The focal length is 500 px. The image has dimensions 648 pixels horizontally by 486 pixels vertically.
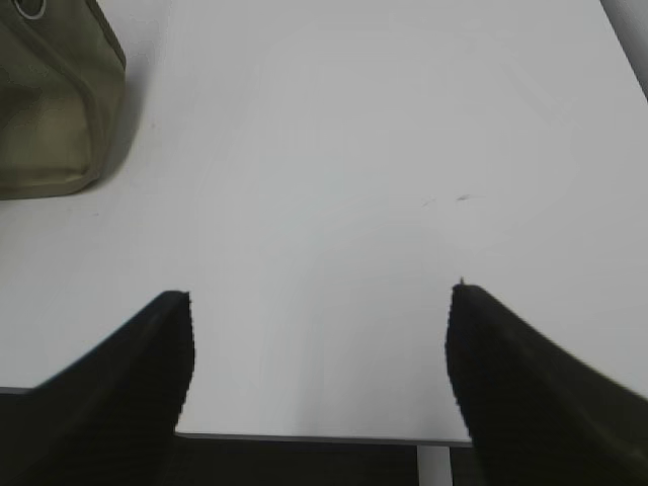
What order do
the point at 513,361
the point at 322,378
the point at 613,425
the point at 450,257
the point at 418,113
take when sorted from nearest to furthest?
the point at 613,425, the point at 513,361, the point at 322,378, the point at 450,257, the point at 418,113

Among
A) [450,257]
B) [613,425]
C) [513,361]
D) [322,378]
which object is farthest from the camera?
[450,257]

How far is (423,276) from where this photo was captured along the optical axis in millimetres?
347

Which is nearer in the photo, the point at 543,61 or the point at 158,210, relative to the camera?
the point at 158,210

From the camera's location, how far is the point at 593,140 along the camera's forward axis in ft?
1.327

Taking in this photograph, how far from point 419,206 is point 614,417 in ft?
1.036

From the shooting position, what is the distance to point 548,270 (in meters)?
0.345

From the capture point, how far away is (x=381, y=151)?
41.0cm

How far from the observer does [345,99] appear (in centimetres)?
44.4

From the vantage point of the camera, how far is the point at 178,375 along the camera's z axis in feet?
0.358

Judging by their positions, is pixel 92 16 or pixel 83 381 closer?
pixel 83 381

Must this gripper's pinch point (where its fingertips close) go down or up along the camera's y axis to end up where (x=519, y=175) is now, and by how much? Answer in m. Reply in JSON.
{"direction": "up", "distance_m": 0.064}

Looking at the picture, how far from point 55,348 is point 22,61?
0.641 feet

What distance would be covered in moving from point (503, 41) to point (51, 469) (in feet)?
1.652

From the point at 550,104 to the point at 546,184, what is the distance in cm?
8.7

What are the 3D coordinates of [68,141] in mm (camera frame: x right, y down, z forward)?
(-199, -64, 386)

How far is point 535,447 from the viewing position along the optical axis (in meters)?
0.079

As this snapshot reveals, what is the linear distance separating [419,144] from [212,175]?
0.173m

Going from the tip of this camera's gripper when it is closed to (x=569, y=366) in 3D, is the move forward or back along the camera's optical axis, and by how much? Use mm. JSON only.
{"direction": "back", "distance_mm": 38}

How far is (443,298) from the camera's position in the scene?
1.109 ft

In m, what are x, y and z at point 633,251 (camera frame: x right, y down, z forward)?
(0.214, 0.019, 0.350)

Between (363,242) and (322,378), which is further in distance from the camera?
(363,242)

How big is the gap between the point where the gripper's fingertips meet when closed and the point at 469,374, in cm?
3.5

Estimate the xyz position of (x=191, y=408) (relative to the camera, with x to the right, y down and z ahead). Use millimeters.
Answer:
(-83, 113, 308)

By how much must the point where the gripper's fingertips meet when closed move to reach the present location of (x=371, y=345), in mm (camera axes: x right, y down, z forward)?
(30, 53, 202)

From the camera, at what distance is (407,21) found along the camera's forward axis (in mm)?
496

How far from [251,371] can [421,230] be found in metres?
0.156
